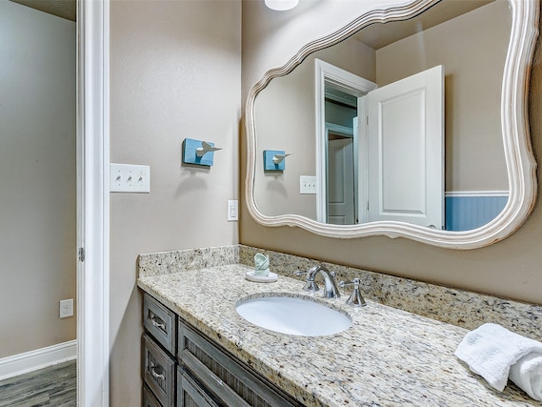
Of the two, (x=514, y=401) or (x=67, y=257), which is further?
(x=67, y=257)

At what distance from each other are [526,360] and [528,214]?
13.7 inches

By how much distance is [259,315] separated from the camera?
1.05m

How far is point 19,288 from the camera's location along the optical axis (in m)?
1.89

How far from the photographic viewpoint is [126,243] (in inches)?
48.9

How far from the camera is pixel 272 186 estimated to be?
145 cm

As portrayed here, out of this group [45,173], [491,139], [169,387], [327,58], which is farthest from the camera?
[45,173]

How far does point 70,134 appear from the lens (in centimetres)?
209

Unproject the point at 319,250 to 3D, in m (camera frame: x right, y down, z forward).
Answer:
(0.20, 0.19, 1.21)

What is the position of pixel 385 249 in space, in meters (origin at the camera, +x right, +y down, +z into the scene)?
(0.38, 0.15, 0.99)

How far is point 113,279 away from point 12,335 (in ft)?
4.33

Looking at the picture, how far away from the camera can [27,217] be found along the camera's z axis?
1.92 m

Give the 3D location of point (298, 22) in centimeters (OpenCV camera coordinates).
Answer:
(12, -81, 131)

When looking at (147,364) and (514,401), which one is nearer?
(514,401)

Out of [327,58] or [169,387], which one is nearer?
[169,387]

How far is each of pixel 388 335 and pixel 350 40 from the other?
102cm

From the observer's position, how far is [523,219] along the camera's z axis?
0.71 metres

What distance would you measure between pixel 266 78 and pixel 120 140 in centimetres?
74

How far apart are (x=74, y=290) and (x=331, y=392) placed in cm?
223

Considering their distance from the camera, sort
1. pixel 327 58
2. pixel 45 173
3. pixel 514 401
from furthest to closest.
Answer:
pixel 45 173
pixel 327 58
pixel 514 401

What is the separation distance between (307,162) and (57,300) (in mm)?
2009

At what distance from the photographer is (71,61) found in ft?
6.90

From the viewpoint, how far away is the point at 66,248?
2.08 m
